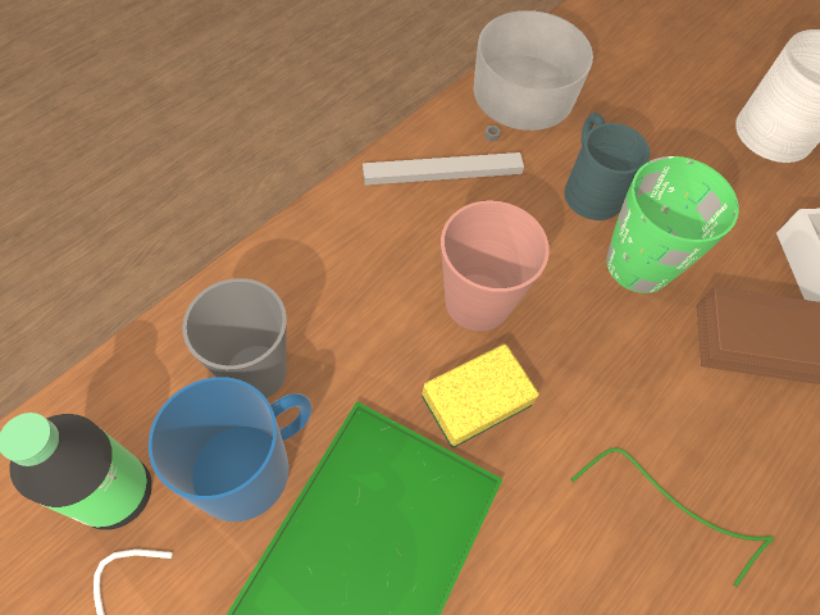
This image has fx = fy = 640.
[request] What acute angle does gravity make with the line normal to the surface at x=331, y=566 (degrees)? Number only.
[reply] 0
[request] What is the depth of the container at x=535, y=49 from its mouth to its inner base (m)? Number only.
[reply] 0.059
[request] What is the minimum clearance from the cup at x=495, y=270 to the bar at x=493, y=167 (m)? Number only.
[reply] 0.119
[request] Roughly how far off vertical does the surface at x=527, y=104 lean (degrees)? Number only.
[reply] 3
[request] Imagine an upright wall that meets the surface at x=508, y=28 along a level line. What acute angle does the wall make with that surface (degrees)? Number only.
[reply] 3
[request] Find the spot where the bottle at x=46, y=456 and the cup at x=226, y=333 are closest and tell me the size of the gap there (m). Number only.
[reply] 0.080
